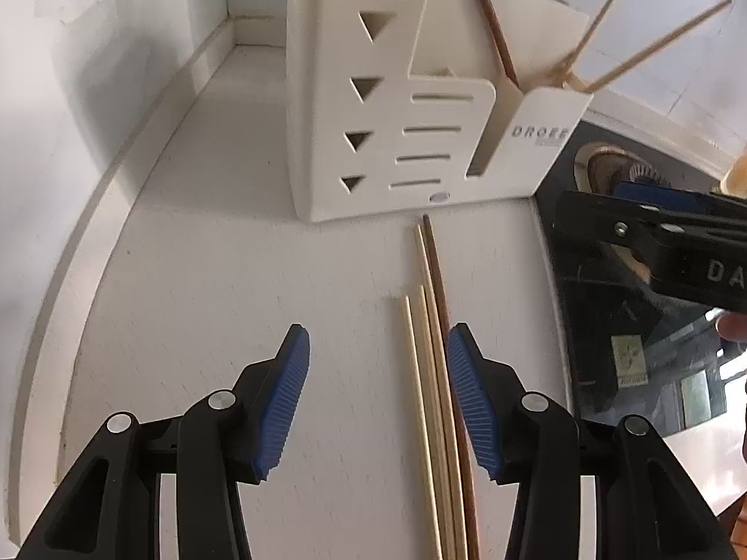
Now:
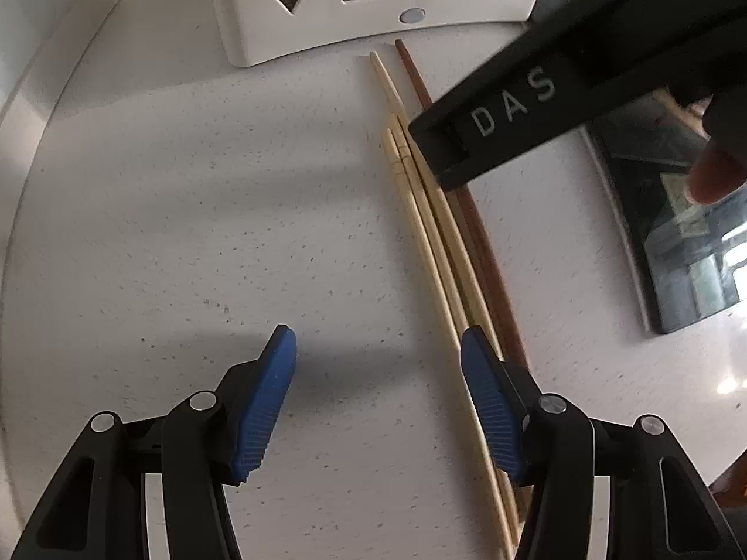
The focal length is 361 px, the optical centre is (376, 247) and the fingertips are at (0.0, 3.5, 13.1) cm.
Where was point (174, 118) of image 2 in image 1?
[248, 249]
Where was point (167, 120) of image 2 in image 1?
[242, 250]
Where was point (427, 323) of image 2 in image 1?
[410, 437]
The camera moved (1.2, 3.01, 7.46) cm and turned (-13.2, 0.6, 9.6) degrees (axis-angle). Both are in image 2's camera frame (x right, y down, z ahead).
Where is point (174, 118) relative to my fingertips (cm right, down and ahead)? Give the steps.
In image 1: (248, 249)
Lens distortion: too large to triangulate
Depth by eye ≈ 15.9 cm
Right of the camera ≈ -10.6 cm
Down from the camera ≈ -6.8 cm
From the fingertips = (right, down, depth) - fingertips = (-10.6, -6.8, 15.9) - (0.0, 3.5, 13.1) = (-10.6, -10.3, 2.8) cm
Between the fingers? no
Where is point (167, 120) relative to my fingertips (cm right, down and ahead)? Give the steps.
In image 1: (242, 250)
Lens distortion: too large to triangulate
Depth by eye ≈ 15.8 cm
Right of the camera ≈ -11.0 cm
Down from the camera ≈ -6.6 cm
From the fingertips = (right, down, depth) - fingertips = (-11.0, -6.6, 15.8) - (0.0, 3.5, 13.1) = (-11.0, -10.1, 2.7) cm
Between the fingers? no
